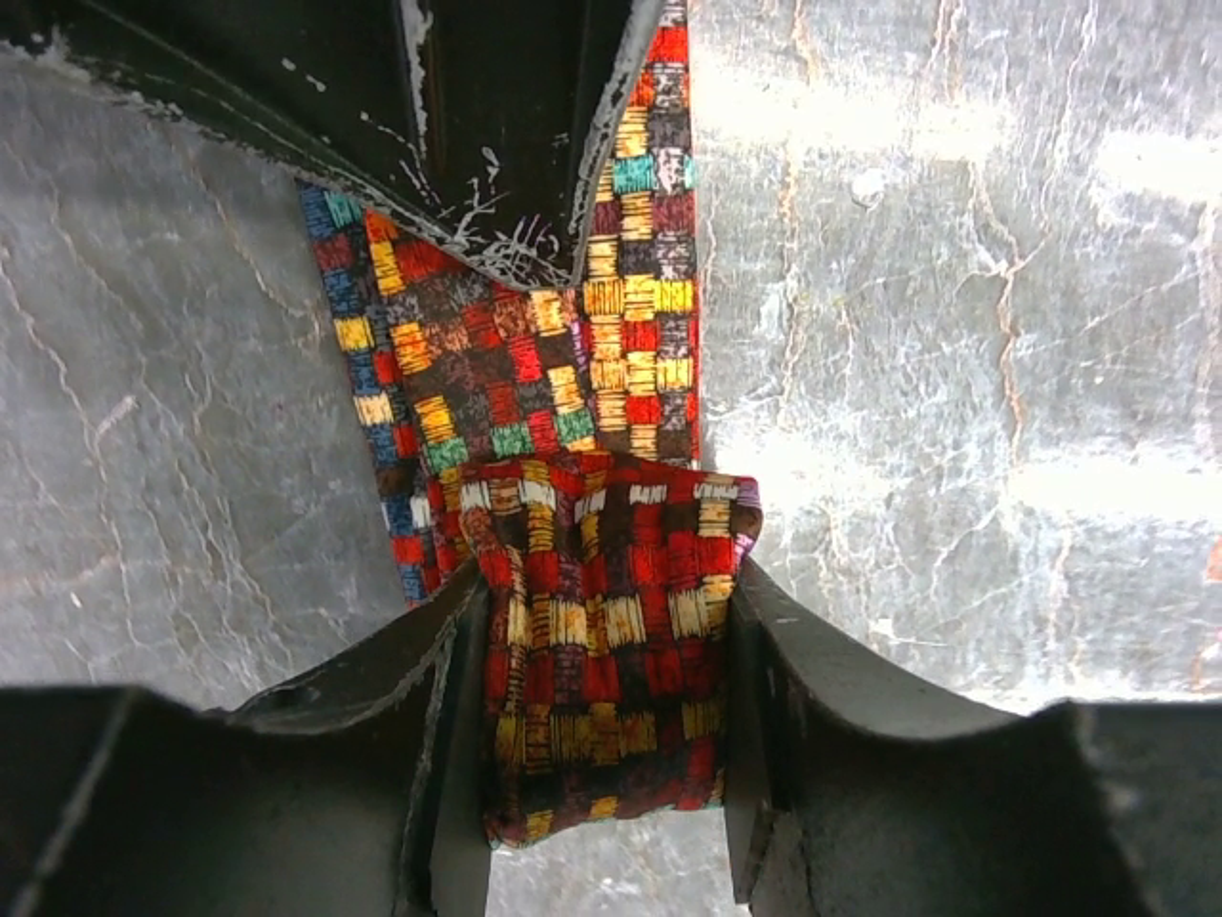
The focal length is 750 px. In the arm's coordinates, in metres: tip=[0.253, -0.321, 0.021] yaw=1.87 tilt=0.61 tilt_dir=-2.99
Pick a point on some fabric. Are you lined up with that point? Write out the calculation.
Fabric: at (608, 554)
Going straight down, the gripper lands at: (613, 555)
Offset right in the picture ≈ -0.003 m
Offset up in the picture ≈ 0.013 m
Picture right, in the arm's axes = (cos(yaw), sin(yaw)) = (cos(1.87), sin(1.87)) = (-0.295, 0.956)
Picture up, in the arm's axes = (-sin(yaw), cos(yaw)) = (-0.956, -0.295)
Move = offset right · picture right + offset up · picture up = -0.003 · (-0.295, 0.956) + 0.013 · (-0.956, -0.295) = (-0.012, -0.007) m
New position = tip + move = (0.253, -0.321) + (-0.012, -0.007) = (0.241, -0.328) m
Distance to move = √((-0.012)² + (-0.007)²) = 0.014 m
Lined up (within 0.02 m)? 0.014 < 0.02, so yes
